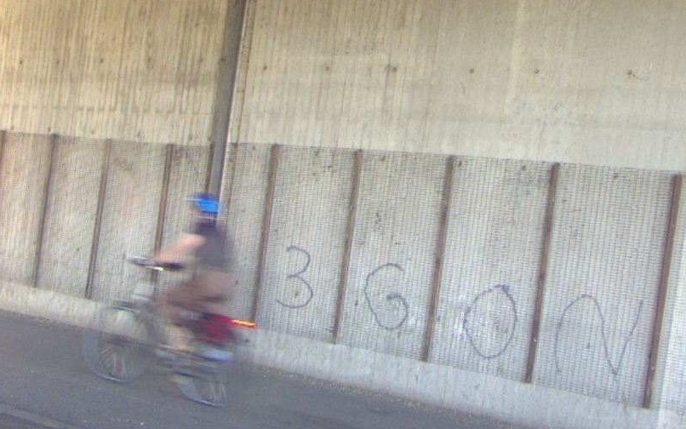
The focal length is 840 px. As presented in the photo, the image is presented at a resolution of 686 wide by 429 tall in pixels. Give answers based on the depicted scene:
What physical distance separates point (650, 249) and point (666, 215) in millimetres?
310

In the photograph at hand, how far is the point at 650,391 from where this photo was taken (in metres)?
7.32

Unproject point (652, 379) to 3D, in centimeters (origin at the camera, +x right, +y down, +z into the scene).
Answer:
(268, 139, 735)

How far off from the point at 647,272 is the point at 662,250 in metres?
0.22

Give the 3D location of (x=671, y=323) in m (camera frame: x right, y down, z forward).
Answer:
(2.85, 0.92, 7.38)

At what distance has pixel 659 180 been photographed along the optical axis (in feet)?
24.8

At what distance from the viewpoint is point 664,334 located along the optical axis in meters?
7.38

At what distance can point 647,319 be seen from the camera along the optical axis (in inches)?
294

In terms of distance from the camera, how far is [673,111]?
24.9 ft

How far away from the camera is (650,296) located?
7.48 meters

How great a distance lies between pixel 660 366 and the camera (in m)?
7.37

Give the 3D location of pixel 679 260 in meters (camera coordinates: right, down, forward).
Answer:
(2.91, 0.40, 7.41)

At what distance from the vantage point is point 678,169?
295 inches

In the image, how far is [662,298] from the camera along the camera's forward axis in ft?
24.3
